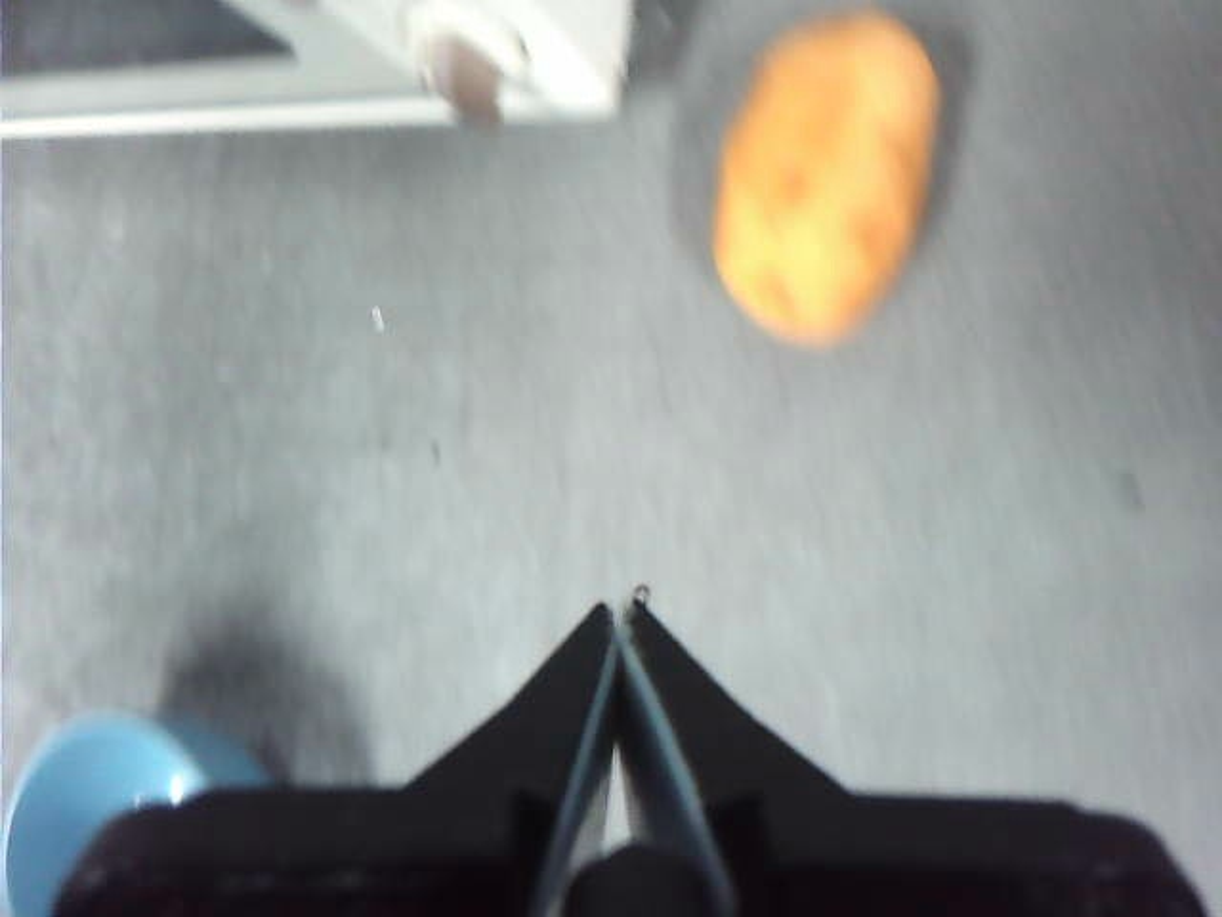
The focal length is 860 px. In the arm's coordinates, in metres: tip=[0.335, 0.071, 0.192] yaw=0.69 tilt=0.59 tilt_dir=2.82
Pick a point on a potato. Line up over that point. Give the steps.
Potato: pixel (825, 176)
Going straight down, the gripper lands at: (796, 590)
Gap right in the image ≈ 0.018 m
Gap up in the image ≈ 0.126 m
Image right, in the arm's axes = (cos(yaw), sin(yaw)) = (cos(0.69), sin(0.69)) = (0.771, 0.637)
Image up, in the arm's axes = (-sin(yaw), cos(yaw)) = (-0.637, 0.771)
Move = gap right × image right + gap up × image up = 0.018 × (0.771, 0.637) + 0.126 × (-0.637, 0.771) = (-0.066, 0.109) m
New position = tip + move = (0.335, 0.071) + (-0.066, 0.109) = (0.269, 0.180) m
Distance to move = √((-0.066)² + 0.109²) = 0.127 m
Lined up to begin with (within 0.02 m)? 0.127 ≥ 0.02, so no
